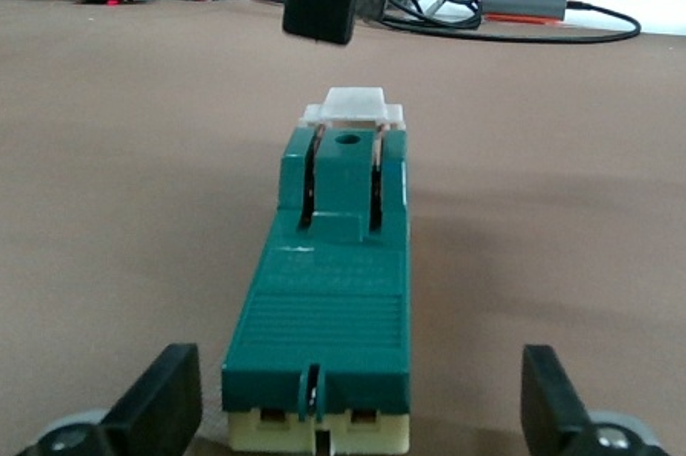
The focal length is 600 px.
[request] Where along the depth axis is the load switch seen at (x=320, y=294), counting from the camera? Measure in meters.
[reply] Estimated at 0.161 m.
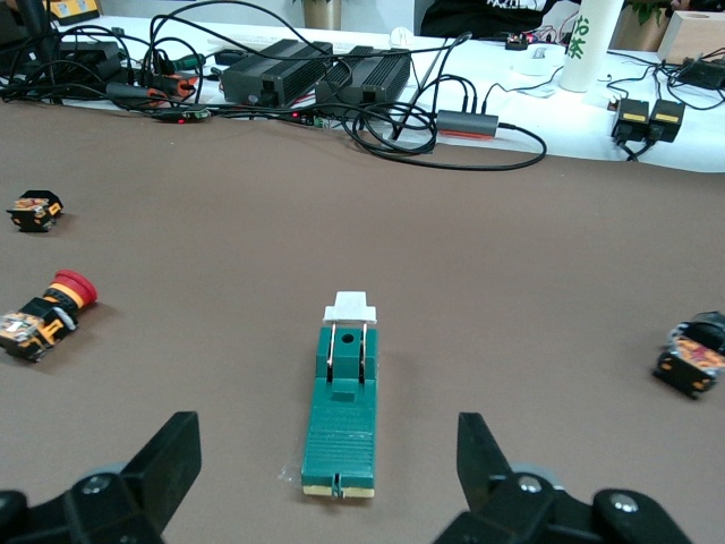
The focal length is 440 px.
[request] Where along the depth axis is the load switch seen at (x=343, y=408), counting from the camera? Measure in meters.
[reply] Estimated at 0.289 m.
